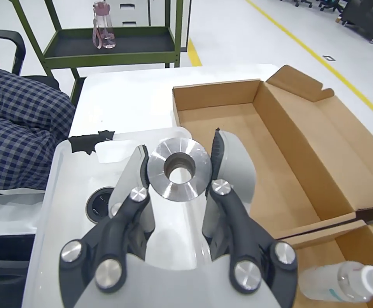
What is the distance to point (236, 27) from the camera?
2.291 meters

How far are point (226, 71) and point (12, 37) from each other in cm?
80.3

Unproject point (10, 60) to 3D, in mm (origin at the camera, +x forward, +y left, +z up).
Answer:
(1617, 1664, 877)

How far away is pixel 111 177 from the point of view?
1.141ft

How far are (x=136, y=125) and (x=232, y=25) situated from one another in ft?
8.394

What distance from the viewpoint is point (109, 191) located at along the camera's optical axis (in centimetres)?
26.1

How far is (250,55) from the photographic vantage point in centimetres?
186.1

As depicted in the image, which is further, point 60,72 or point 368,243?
point 60,72

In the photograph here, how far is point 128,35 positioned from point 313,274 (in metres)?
1.311

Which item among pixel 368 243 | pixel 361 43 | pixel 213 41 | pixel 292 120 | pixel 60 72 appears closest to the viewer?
pixel 368 243

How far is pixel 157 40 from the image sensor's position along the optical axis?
1.055 meters

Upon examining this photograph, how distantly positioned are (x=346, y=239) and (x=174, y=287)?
0.340 meters

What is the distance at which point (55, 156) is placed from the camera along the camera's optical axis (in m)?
0.259

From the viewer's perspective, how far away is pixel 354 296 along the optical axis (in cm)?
17.0

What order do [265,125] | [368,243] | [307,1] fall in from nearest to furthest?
[368,243] → [265,125] → [307,1]

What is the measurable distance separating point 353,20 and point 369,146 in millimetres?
3704

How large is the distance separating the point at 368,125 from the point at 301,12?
8.934 feet

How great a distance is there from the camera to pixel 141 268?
0.199 feet

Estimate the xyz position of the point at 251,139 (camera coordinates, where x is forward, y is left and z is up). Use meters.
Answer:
(0.404, -0.141, 0.031)

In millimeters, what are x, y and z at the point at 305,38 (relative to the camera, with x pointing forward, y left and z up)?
(2244, -1541, 1495)

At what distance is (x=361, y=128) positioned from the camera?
1.421 feet

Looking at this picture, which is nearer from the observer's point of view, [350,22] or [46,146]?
[46,146]

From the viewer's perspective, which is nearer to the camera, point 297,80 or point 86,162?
point 86,162
